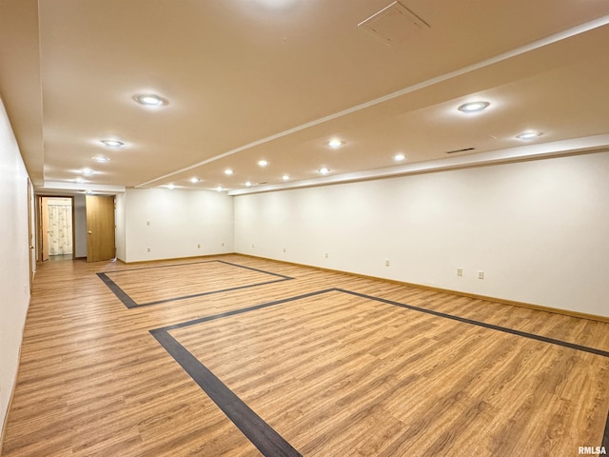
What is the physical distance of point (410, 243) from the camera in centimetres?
605

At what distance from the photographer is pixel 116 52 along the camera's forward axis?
5.73 feet

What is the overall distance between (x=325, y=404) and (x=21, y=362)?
9.60 feet

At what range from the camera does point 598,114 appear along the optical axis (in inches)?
115

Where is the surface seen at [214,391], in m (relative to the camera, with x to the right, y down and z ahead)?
(-0.73, 1.33, 2.39)

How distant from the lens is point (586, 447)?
182 cm

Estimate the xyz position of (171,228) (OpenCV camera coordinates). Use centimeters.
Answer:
(-432, -2, 957)

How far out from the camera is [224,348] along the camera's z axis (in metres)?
3.16

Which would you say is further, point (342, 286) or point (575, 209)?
point (342, 286)

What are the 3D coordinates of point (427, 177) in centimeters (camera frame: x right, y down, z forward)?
(243, -100, 580)

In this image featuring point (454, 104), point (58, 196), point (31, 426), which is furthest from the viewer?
point (58, 196)

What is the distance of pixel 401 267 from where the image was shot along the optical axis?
20.4 ft

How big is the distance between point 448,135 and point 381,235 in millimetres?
3198

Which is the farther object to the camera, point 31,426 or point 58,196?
point 58,196

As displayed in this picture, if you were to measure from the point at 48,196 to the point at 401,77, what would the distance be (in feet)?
37.8

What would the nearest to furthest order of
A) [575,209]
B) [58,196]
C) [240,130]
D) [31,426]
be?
[31,426] → [240,130] → [575,209] → [58,196]

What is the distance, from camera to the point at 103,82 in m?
2.12

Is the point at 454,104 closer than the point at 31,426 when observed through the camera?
No

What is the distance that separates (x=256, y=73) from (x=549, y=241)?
4824mm

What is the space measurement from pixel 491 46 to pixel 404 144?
2393mm

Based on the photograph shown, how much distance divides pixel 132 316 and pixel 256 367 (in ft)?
7.91

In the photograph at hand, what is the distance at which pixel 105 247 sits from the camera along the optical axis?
9.51m

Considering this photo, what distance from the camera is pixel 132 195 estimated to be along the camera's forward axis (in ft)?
29.0
